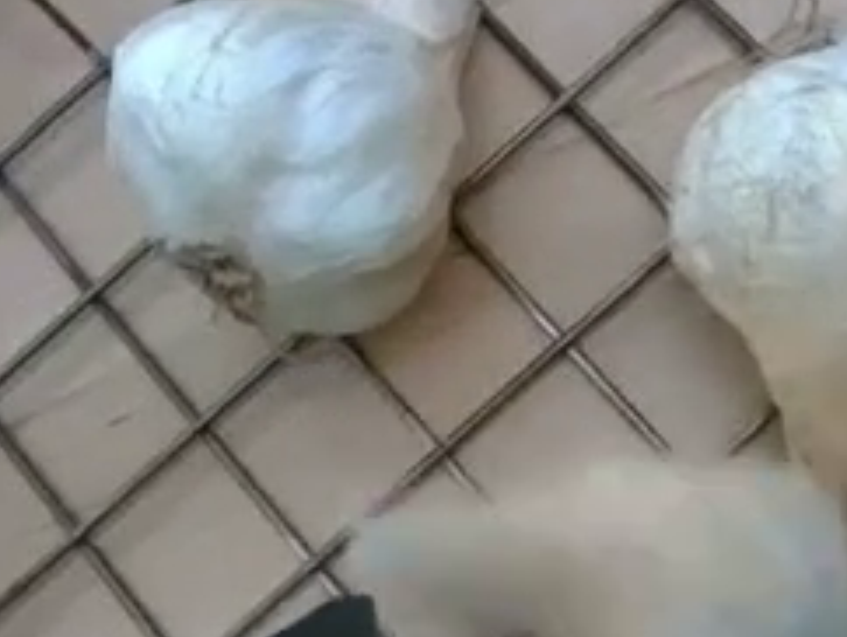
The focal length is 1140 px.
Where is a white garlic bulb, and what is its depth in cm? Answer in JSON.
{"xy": [288, 92], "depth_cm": 14.2}
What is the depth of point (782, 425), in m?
0.169
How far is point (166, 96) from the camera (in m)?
0.145
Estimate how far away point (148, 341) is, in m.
0.186
